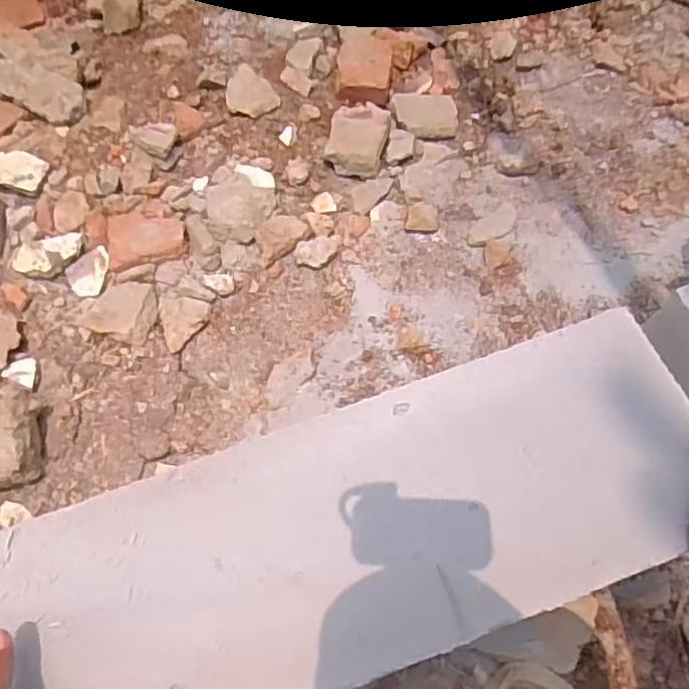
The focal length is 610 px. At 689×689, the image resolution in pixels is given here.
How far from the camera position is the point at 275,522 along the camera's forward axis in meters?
0.48

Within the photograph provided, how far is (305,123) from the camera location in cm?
88.2

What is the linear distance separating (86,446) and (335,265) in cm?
37.4

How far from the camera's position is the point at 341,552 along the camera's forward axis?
0.46 m

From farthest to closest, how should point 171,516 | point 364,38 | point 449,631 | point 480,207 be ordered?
point 364,38 → point 480,207 → point 171,516 → point 449,631

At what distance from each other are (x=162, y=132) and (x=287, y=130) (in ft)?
0.57

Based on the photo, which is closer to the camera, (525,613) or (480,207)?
(525,613)

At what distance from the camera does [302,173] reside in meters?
0.85

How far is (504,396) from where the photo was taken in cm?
51.0

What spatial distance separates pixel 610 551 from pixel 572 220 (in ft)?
1.52

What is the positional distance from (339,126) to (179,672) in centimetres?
69.9

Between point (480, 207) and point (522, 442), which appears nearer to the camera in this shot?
point (522, 442)

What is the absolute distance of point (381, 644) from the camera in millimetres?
433

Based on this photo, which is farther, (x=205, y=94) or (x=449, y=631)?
(x=205, y=94)

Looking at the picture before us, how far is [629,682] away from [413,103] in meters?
0.75

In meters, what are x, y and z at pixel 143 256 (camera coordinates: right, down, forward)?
(-0.259, -0.113, 0.792)

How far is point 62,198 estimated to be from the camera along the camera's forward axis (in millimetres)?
834

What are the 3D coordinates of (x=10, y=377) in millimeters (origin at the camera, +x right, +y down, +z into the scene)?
(-409, 40, 753)

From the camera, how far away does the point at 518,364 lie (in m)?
0.52

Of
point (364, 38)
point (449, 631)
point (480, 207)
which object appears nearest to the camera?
point (449, 631)

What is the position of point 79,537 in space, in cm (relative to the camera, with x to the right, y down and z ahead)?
(-20.6, 15.0, 47.9)

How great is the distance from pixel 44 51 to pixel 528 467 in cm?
87.9

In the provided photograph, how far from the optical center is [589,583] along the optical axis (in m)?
0.44
